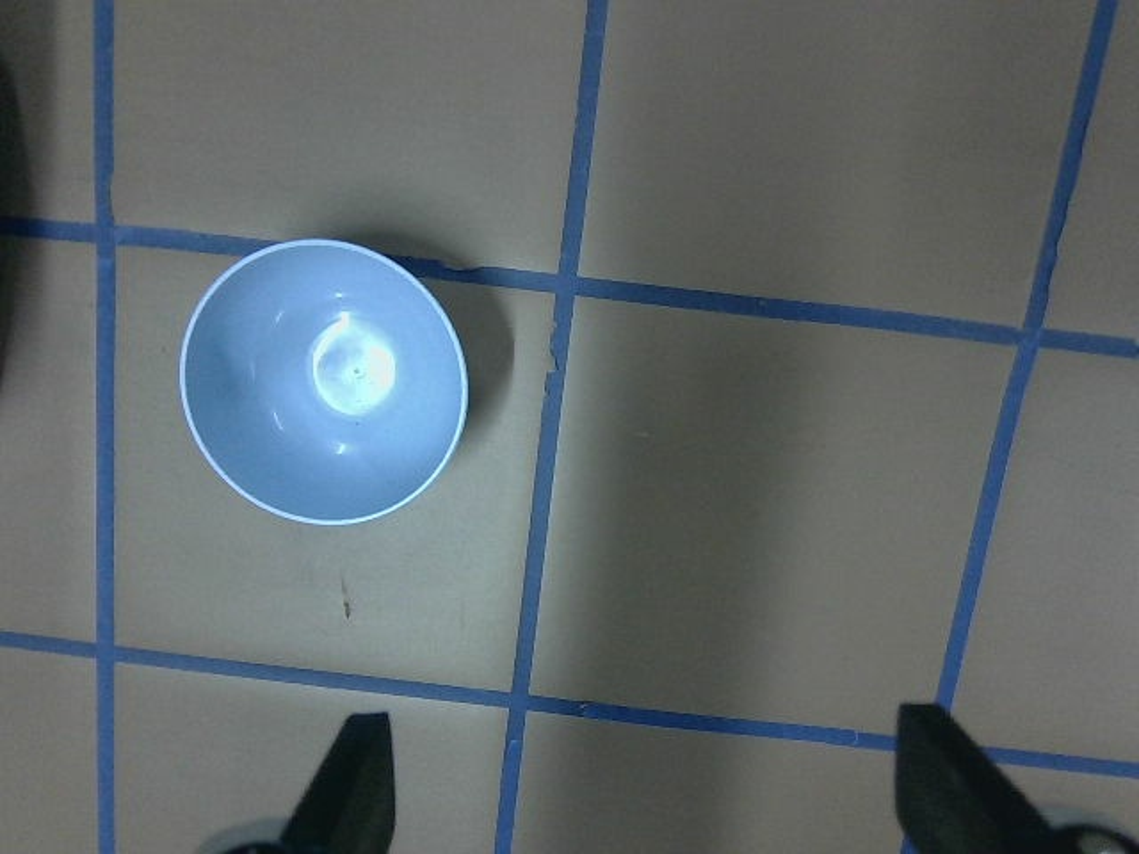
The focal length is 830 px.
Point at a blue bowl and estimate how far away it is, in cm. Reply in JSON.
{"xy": [323, 372], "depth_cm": 43.1}
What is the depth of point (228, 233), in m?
0.43
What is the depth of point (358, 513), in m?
0.40
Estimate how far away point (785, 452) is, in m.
0.44
